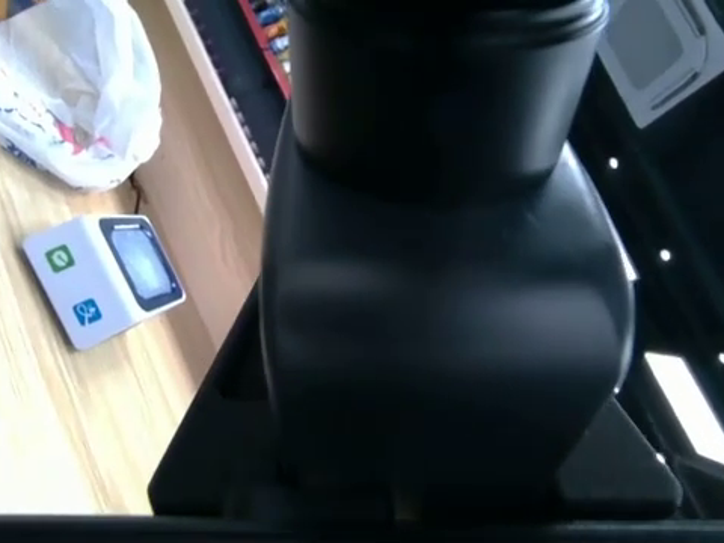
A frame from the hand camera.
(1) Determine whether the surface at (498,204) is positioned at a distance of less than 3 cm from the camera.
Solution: nope
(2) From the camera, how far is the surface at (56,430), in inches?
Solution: 12.3 in from the camera.
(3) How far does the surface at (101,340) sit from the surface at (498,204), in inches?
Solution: I'd say 14.9 in.
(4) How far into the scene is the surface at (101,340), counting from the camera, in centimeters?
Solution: It's 36.5 cm away.
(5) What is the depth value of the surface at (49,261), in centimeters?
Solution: Depth: 35.8 cm.
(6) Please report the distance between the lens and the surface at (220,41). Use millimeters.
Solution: The depth is 2212 mm.
